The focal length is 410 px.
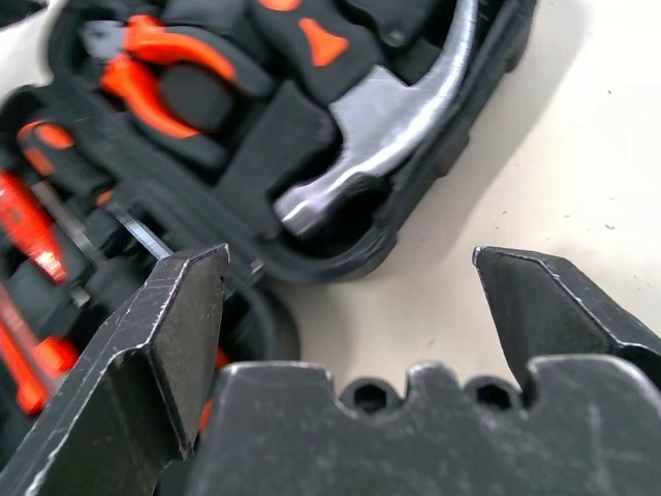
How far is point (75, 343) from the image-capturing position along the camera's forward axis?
0.606ft

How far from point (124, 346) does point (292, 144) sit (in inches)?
4.28

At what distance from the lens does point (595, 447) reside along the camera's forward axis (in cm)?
4.1

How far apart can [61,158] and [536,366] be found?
0.219 m

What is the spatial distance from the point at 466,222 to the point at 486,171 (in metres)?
0.021

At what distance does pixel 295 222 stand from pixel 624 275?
10.6 centimetres

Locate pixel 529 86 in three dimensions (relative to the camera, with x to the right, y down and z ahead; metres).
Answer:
(0.074, -0.058, 0.150)

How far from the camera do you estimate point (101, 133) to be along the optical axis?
0.639 ft

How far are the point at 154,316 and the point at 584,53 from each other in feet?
0.537

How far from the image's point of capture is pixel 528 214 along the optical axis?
142mm

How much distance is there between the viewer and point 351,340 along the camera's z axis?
0.155 m

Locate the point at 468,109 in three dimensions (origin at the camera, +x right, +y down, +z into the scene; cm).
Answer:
(4.4, -4.2, 12.6)

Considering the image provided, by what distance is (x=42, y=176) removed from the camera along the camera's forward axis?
0.206 meters

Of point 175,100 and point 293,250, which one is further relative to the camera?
point 175,100

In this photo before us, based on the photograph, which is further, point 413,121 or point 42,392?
point 42,392

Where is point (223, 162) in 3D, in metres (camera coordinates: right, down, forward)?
(-0.043, -0.034, 0.167)

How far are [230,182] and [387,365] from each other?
0.092 metres

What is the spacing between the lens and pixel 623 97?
0.138 meters

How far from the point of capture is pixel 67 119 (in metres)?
0.205

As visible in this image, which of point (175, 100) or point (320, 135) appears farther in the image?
point (175, 100)

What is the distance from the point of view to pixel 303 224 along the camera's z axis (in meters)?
0.139
